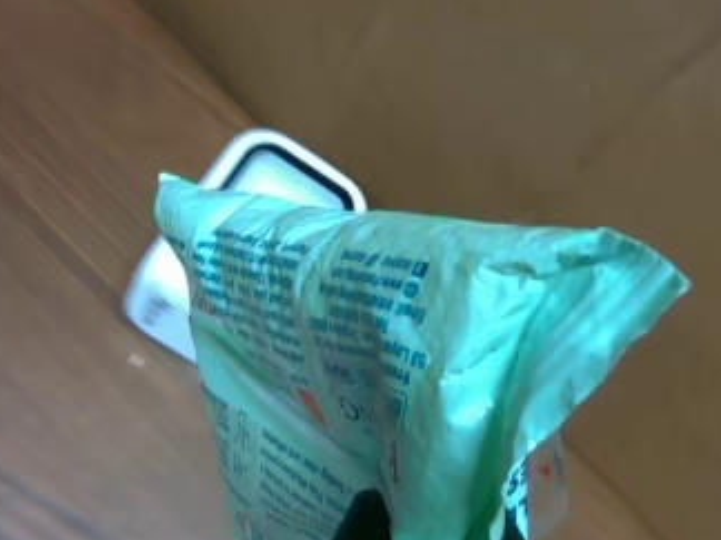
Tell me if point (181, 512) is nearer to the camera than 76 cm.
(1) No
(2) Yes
2
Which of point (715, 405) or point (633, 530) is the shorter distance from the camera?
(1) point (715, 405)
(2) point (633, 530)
1
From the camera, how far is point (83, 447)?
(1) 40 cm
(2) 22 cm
1
